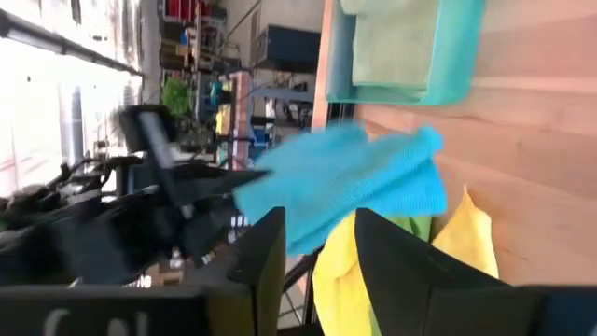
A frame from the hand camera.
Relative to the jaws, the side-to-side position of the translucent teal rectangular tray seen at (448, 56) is 15 centimeters right.
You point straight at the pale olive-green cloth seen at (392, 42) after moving 13 centimeters right and 7 centimeters up.
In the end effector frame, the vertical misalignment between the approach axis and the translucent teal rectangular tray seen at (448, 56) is 5 centimeters up.
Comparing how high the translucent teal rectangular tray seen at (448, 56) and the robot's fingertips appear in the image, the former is higher.
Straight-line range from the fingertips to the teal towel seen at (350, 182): 10 centimeters.
